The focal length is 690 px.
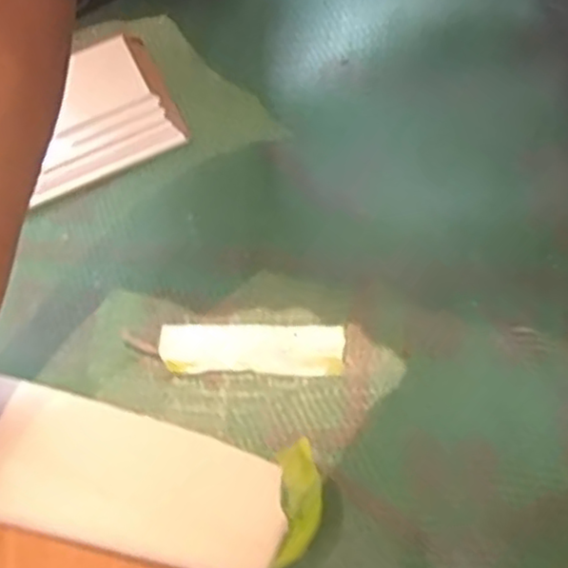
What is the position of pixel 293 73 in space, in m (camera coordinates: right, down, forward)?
(0.007, -0.148, 0.487)

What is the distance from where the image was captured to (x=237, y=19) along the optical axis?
51.2cm

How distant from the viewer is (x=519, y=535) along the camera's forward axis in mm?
352

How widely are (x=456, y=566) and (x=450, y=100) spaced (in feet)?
0.965

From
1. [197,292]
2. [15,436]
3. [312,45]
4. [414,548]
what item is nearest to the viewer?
[414,548]

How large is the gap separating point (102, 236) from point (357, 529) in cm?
24.2

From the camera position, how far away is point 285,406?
1.321ft

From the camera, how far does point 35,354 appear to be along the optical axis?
424 mm

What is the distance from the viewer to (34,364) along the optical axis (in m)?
0.421

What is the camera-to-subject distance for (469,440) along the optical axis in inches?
15.05

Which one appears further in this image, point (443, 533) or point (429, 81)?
point (429, 81)

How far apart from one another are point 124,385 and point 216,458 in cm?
8.6

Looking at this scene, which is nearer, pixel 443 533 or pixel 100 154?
pixel 443 533

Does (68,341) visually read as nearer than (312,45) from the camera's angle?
Yes

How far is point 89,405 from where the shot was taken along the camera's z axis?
39.3 cm

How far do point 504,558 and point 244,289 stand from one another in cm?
21.2

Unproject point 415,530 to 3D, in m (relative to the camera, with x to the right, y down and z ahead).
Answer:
(0.069, 0.130, 0.361)

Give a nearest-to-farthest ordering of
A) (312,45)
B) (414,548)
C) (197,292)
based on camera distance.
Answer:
(414,548) < (197,292) < (312,45)

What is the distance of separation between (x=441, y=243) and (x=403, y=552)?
0.616ft

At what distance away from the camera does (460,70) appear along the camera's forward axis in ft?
1.537

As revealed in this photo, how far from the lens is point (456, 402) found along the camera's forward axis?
392mm

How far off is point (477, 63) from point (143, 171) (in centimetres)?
23.9

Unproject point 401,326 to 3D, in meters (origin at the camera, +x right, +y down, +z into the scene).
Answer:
(0.072, 0.026, 0.415)
